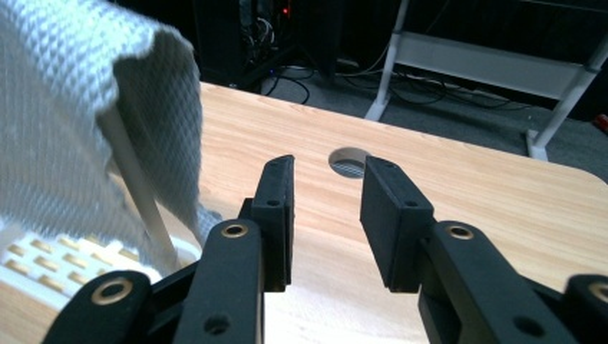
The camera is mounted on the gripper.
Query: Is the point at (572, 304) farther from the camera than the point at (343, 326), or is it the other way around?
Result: The point at (343, 326) is more distant.
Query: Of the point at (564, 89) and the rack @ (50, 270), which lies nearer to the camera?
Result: the rack @ (50, 270)
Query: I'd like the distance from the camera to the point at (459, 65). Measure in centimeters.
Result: Looks like 135.2 cm.
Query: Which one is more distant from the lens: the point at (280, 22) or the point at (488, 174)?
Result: Farther: the point at (280, 22)
